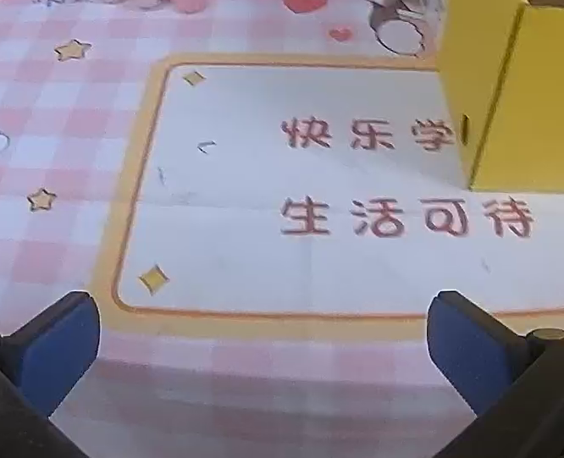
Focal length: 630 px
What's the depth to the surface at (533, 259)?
31.0 cm.
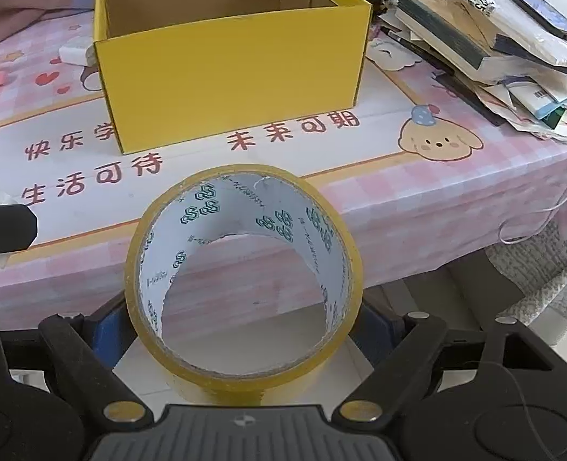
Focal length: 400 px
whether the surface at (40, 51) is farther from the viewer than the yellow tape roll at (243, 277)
Yes.
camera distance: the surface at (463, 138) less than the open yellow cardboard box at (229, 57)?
No.
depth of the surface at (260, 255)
32.1 cm.
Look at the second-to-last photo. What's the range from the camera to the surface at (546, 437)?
6.8 cm.
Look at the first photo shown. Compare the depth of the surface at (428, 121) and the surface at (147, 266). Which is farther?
The surface at (428, 121).
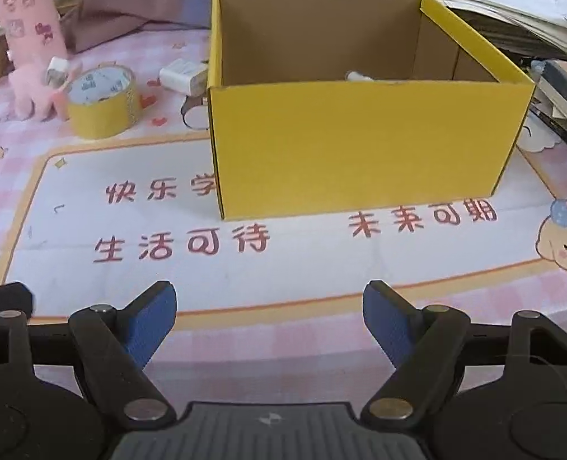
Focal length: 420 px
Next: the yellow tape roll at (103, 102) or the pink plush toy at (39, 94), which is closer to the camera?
The yellow tape roll.
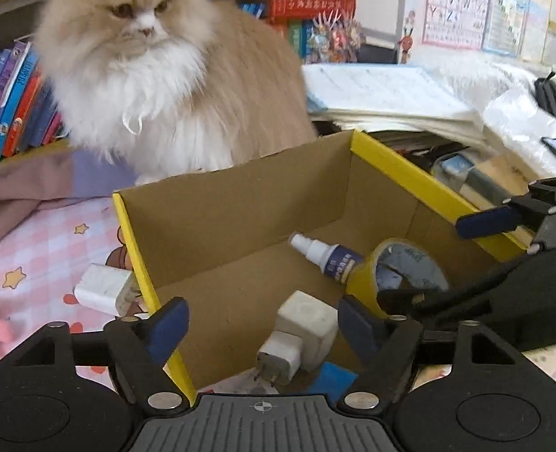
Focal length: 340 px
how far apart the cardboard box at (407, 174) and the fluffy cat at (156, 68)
24.6 cm.
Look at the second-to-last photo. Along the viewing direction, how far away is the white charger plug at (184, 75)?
43.1 cm.
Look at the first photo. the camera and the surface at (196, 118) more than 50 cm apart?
No.
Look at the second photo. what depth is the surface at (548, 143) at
41.0 cm.
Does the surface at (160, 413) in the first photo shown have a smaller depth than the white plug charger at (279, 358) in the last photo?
No.
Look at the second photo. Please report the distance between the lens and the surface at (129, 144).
33.7 cm.
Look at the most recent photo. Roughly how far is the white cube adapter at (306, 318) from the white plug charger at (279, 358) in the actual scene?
3.5 cm.
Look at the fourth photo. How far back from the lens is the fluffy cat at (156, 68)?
26.6 cm.
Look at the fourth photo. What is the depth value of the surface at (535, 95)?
118.0 cm.
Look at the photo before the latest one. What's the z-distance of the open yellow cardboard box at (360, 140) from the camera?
28.0 cm.
